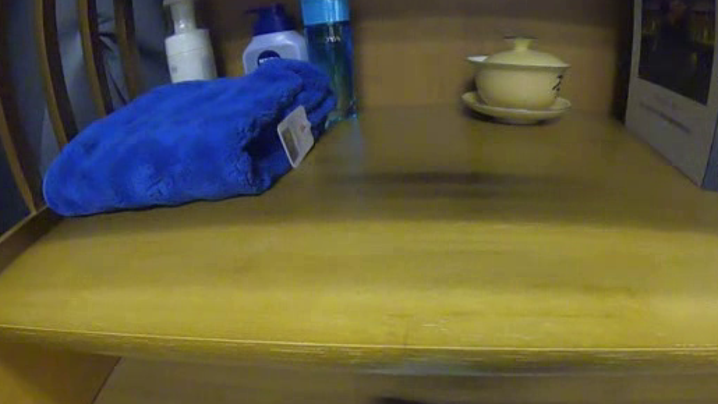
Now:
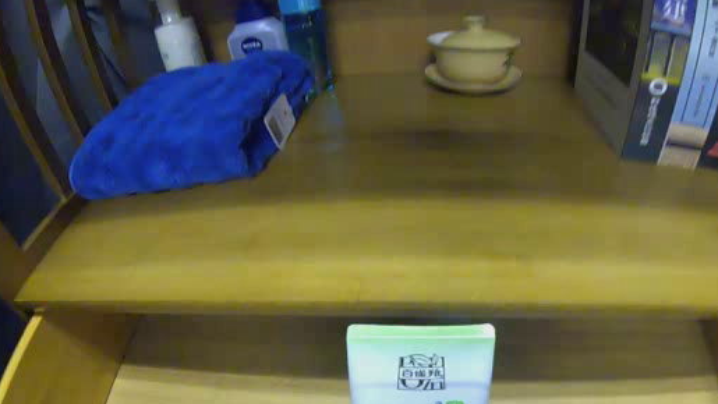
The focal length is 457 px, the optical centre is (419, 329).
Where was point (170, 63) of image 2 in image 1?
[177, 76]
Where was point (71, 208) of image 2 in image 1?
[40, 224]
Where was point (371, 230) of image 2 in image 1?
[408, 253]
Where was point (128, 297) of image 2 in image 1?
[76, 327]
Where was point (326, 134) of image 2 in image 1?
[347, 159]
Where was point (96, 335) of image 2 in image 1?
[54, 383]
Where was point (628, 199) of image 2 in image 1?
[710, 230]
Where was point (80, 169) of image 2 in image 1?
[54, 177]
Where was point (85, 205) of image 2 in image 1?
[57, 222]
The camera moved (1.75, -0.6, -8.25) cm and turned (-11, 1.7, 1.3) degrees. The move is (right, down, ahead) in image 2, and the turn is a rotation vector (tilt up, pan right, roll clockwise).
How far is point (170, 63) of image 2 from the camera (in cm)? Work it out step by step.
Same point in image 1: (177, 76)
Lens distortion: too large to triangulate
Estimated depth ~ 35.7 cm
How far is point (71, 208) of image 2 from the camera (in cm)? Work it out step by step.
Same point in image 1: (40, 224)
Lens distortion: too large to triangulate
Estimated depth ~ 29.4 cm
